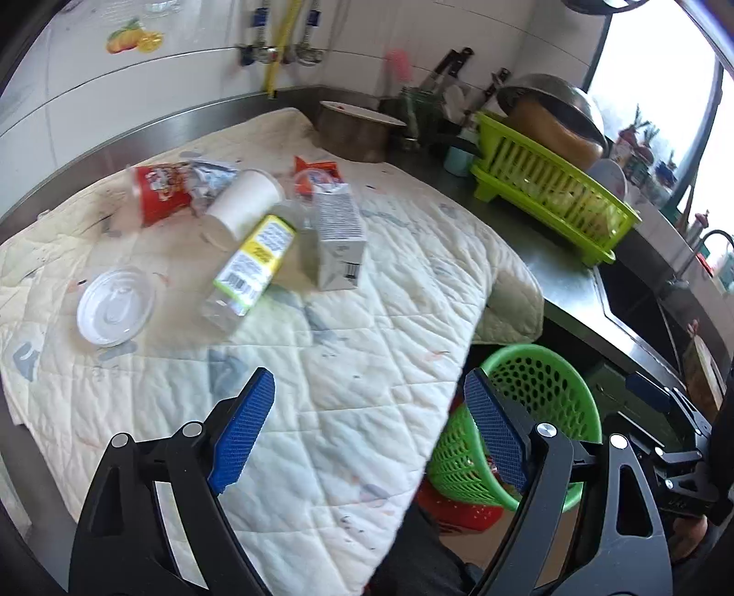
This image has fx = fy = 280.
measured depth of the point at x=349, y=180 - 45.0 cm.
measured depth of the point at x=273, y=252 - 23.5 cm.
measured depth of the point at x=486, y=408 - 9.4 cm.
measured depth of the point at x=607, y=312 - 41.2 cm.
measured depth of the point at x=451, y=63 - 58.3 cm.
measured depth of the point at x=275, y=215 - 25.5 cm.
